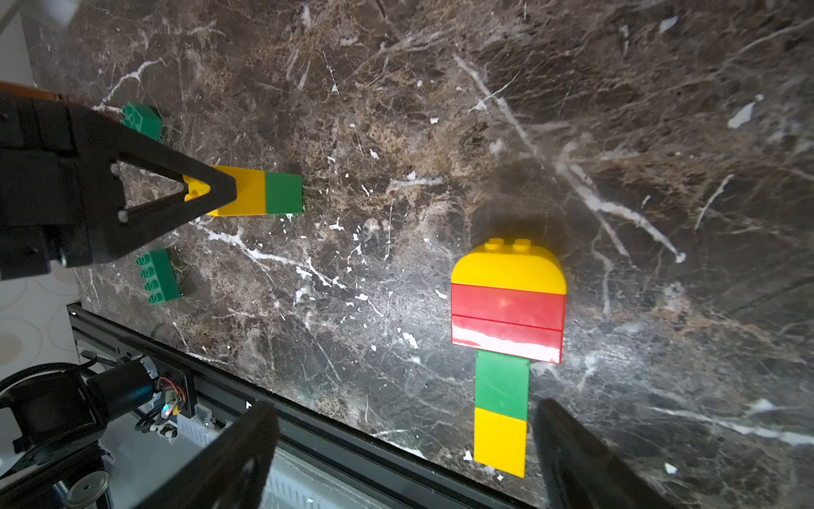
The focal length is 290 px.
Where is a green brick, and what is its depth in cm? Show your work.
Position in the image: (501, 372)
Endpoints: (500, 414), (503, 354)
Size in pixels = sqrt((503 - 500)^2 + (414 - 354)^2) = 60 px
Physical size ≈ 3.8 cm
Distance from the camera = focal length * physical size / size in pixels = 290 * 3.8 / 60 = 18.4 cm
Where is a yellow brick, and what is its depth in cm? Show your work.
Position in the image: (498, 430)
Endpoints: (474, 441), (525, 443)
Size in pixels = sqrt((525 - 474)^2 + (443 - 441)^2) = 51 px
Physical size ≈ 3.2 cm
Distance from the camera = focal length * physical size / size in pixels = 290 * 3.2 / 51 = 18.2 cm
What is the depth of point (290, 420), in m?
0.322
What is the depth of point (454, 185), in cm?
20.0
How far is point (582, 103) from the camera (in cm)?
16.2
